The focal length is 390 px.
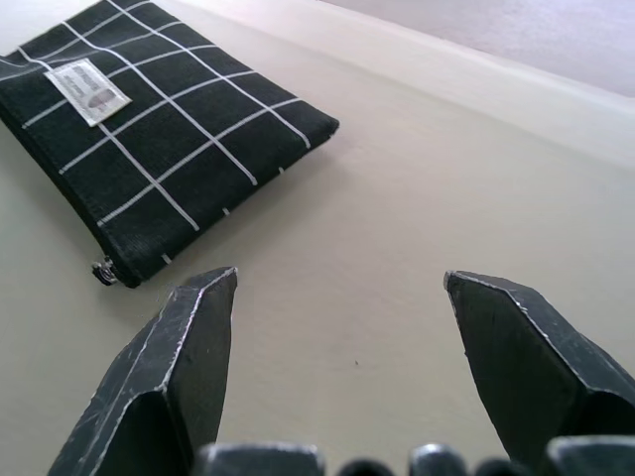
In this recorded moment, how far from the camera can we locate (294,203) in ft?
0.688

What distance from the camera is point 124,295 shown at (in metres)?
0.180

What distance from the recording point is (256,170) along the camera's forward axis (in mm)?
201

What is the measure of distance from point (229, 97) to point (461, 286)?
0.180m

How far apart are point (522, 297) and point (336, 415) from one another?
3.53 inches

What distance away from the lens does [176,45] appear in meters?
0.256

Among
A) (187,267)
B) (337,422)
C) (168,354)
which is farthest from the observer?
(187,267)

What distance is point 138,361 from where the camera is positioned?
6.1cm

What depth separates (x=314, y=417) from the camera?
139mm

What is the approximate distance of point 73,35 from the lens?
272 mm

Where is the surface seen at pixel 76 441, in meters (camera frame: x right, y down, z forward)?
(-0.032, 0.028, 0.053)

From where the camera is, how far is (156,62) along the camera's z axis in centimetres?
24.3

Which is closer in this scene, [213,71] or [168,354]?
[168,354]

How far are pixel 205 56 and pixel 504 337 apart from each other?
0.245m

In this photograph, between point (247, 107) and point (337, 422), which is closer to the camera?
point (337, 422)

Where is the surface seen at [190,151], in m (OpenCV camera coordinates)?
(-0.065, -0.046, 0.204)

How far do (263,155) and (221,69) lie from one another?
0.077 meters

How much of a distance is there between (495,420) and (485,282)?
2.8 cm

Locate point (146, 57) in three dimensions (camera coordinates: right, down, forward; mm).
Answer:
(-106, -116, 247)

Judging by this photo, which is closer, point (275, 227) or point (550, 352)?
point (550, 352)

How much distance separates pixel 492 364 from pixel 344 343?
0.279 ft

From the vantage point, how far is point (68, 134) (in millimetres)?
213

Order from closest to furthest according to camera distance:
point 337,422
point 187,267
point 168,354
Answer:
1. point 168,354
2. point 337,422
3. point 187,267
